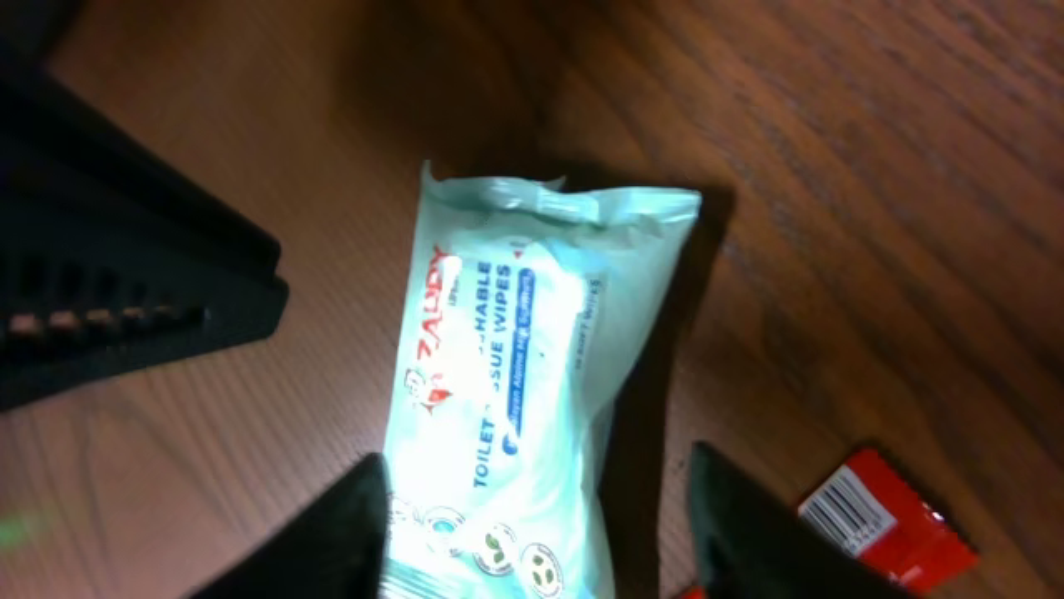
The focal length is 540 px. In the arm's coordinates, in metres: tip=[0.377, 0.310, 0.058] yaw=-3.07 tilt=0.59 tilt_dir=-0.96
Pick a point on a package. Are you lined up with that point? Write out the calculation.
Package: pixel (544, 263)
Spot straight below the gripper: (577, 453)
Gap right in the image ≈ -0.006 m
Gap up in the image ≈ 0.045 m
Image right, in the arm's axes = (cos(yaw), sin(yaw)) = (cos(-3.07), sin(-3.07)) = (-0.997, -0.072)
Image up, in the arm's axes = (-sin(yaw), cos(yaw)) = (0.072, -0.997)
Move = gap right * image right + gap up * image up = -0.006 * (-0.997, -0.072) + 0.045 * (0.072, -0.997) = (0.009, -0.044) m
New position = tip + move = (0.377, 0.310) + (0.009, -0.044) = (0.386, 0.266) m
Length of the move = sqrt(0.009^2 + (-0.044)^2) = 0.045 m
Lined up (within 0.02 m)? 0.045 >= 0.02, so no
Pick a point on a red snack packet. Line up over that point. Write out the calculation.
Red snack packet: pixel (866, 513)
Spot straight below the gripper: (577, 453)
Gap right in the image ≈ 0.066 m
Gap up in the image ≈ -0.015 m
Image right, in the arm's axes = (cos(yaw), sin(yaw)) = (cos(-3.07), sin(-3.07)) = (-0.997, -0.072)
Image up, in the arm's axes = (-sin(yaw), cos(yaw)) = (0.072, -0.997)
Move = gap right * image right + gap up * image up = 0.066 * (-0.997, -0.072) + (-0.015) * (0.072, -0.997) = (-0.067, 0.010) m
New position = tip + move = (0.377, 0.310) + (-0.067, 0.010) = (0.310, 0.320) m
Length of the move = sqrt((-0.067)^2 + 0.010^2) = 0.068 m
Lined up before the move (within 0.02 m)? 0.068 >= 0.02, so no
